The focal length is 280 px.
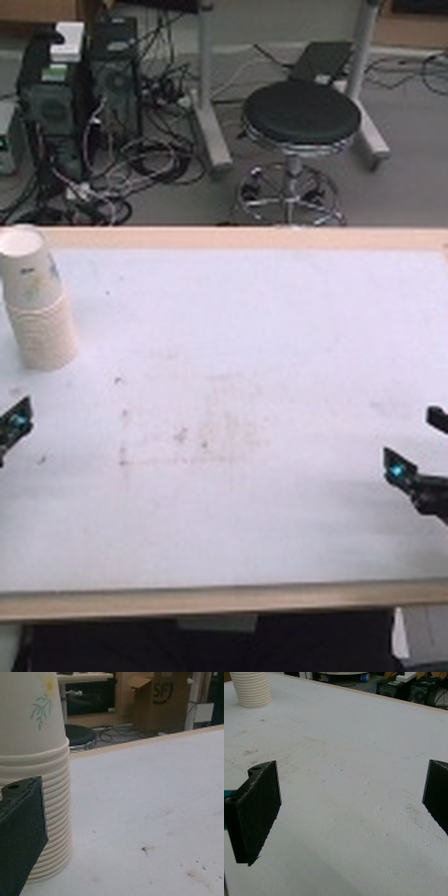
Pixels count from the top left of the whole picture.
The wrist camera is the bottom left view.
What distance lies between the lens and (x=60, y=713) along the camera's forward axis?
20.2 centimetres

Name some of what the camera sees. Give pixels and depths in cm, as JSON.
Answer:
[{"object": "top cup", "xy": [13, 694], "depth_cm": 17.3}]

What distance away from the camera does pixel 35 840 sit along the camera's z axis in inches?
3.70

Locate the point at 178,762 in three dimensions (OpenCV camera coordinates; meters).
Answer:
(0.115, -0.036, 0.478)

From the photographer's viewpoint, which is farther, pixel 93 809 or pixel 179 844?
pixel 93 809

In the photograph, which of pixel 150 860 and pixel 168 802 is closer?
pixel 150 860

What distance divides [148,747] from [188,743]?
0.095 metres

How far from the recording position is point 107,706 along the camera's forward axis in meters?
2.976

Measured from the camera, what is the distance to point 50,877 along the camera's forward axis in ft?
0.788

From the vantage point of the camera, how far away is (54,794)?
0.212 m

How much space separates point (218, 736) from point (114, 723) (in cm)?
248.2

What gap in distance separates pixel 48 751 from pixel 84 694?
2.751 metres

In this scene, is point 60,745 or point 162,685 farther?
point 162,685

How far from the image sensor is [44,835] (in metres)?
0.102

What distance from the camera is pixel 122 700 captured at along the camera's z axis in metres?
2.985

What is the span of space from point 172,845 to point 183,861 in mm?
25

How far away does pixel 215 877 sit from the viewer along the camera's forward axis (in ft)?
0.796

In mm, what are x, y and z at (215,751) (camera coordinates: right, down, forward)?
(204, -64, 541)
